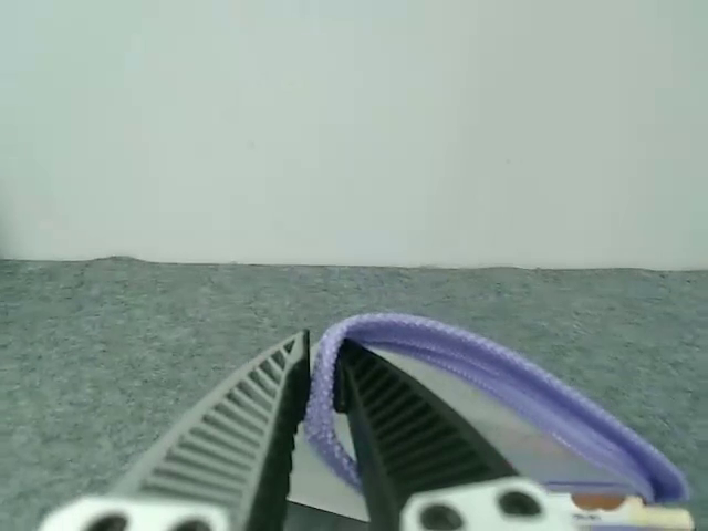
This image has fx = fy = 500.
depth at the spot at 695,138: 56.2 centimeters
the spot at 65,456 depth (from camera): 30.3 centimeters
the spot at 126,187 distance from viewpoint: 46.6 centimeters
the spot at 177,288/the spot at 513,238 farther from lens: the spot at 513,238
